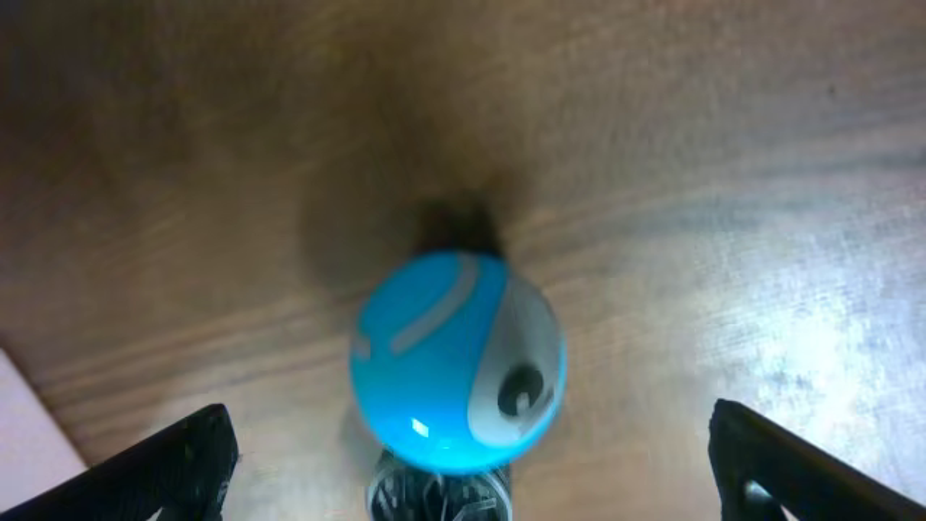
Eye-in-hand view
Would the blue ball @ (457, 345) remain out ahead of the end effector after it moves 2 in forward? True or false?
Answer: false
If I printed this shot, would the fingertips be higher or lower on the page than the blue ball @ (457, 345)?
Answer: lower
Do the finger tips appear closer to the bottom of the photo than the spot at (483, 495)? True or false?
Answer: false
